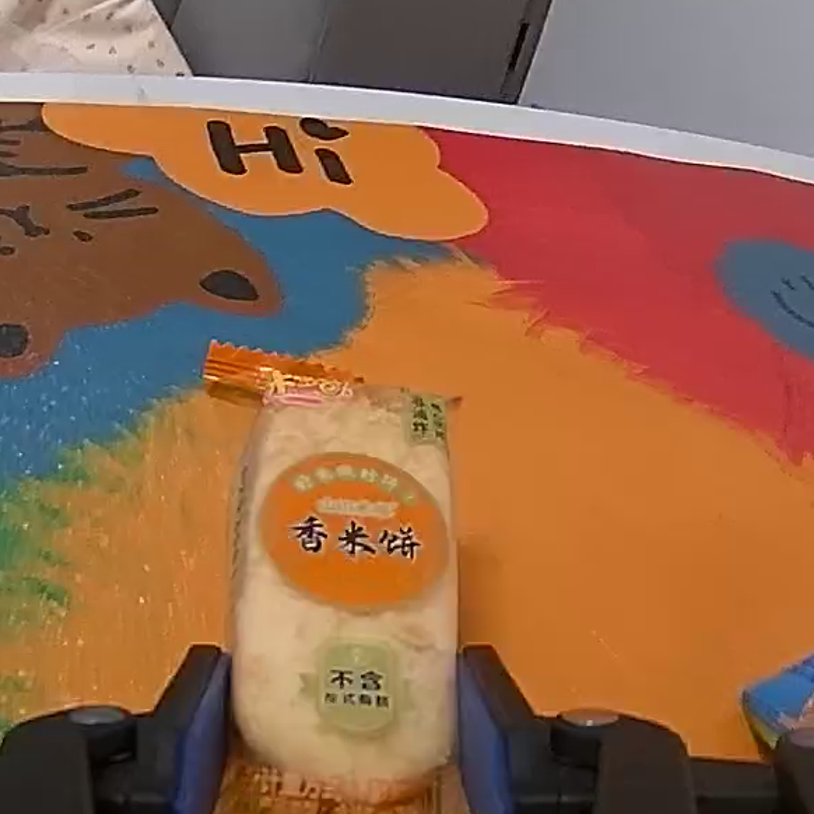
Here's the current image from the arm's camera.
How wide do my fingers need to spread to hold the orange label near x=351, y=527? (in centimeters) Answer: 2.9
